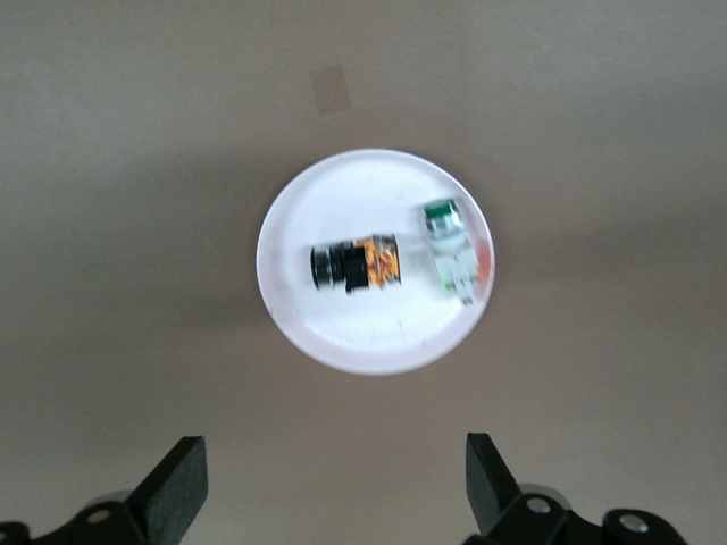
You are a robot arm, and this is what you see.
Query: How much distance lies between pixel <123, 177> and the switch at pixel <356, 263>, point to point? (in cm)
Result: 19.2 cm
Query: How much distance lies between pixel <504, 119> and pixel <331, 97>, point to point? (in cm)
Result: 12.7 cm
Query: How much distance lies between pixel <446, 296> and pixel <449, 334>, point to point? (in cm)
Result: 3.3 cm
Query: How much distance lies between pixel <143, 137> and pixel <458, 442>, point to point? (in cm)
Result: 38.0 cm
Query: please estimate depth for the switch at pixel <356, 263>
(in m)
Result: 0.330 m
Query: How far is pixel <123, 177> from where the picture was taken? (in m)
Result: 0.337 m
